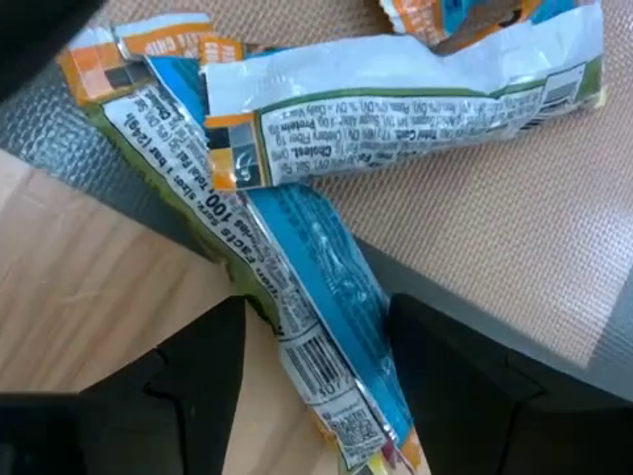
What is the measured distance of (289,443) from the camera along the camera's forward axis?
0.122m

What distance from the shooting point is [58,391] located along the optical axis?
0.105 meters

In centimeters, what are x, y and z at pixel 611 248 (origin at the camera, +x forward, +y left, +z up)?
(15.3, -10.0, -0.4)

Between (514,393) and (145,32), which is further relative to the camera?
(145,32)

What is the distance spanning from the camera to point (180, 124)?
3.67 inches

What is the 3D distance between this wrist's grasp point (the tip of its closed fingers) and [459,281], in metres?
0.051

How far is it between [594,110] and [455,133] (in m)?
0.074

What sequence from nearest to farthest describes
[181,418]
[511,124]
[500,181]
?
[181,418]
[511,124]
[500,181]

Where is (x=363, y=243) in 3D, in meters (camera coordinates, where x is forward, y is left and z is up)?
(0.127, -0.013, -0.002)

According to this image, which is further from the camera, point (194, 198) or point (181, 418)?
point (194, 198)

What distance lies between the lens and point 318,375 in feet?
0.348

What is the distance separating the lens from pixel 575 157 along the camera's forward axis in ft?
0.485

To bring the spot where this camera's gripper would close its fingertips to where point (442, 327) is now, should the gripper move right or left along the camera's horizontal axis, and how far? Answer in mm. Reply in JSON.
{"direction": "right", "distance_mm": 24}

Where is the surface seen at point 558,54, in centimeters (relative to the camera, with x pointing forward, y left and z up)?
(12.1, -6.5, 4.9)

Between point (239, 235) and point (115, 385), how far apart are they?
46 millimetres

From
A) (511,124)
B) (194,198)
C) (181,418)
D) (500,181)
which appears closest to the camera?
(181,418)

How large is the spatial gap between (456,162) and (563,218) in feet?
0.142

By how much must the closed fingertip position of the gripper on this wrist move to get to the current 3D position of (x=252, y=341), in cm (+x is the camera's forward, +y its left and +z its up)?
(0.9, 1.9, -0.9)

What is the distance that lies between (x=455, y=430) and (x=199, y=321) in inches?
2.05

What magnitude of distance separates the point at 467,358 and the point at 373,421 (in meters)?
0.046

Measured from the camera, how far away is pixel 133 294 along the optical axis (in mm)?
109

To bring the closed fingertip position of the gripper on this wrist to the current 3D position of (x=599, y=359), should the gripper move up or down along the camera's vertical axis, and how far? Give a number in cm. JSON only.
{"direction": "down", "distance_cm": 2.2}

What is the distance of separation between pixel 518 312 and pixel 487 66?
7.7 cm

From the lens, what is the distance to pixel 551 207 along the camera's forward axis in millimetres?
146

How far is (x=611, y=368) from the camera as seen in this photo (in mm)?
154

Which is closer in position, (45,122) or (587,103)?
(45,122)

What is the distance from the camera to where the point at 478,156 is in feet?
0.451
